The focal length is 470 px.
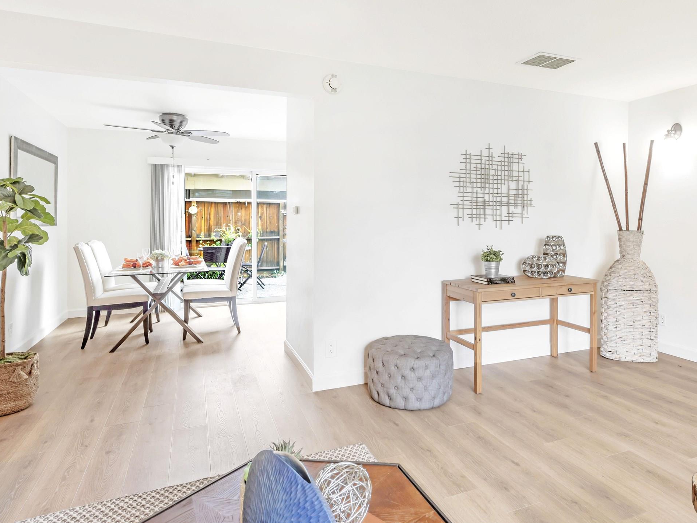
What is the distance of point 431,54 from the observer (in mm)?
3216

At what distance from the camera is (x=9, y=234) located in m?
3.37

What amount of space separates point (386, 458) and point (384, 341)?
105cm

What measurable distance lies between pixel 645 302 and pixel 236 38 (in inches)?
153

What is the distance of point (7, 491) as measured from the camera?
91.9 inches

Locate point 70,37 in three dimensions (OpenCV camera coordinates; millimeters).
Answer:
(-1614, -1319, 2771)

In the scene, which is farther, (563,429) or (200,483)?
(563,429)

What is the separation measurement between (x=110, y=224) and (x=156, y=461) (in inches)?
183

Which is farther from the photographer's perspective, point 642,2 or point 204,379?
point 204,379

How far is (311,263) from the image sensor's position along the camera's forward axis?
356cm

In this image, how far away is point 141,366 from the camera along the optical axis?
13.8 feet

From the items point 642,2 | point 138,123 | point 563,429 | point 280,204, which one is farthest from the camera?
point 280,204

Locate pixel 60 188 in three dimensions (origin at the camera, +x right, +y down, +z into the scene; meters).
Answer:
(-3.46, -0.92, 5.92)

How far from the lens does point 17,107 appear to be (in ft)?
14.2

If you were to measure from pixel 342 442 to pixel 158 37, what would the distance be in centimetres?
269

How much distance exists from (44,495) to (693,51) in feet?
15.0

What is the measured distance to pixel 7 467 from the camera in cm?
255

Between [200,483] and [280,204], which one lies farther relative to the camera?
[280,204]

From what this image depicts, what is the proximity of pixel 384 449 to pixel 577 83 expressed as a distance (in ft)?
11.0

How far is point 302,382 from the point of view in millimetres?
3726

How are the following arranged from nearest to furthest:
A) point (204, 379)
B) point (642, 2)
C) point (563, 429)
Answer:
point (642, 2) < point (563, 429) < point (204, 379)

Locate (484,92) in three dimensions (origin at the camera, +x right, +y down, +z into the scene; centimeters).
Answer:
(118, -146, 385)

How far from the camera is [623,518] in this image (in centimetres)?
198
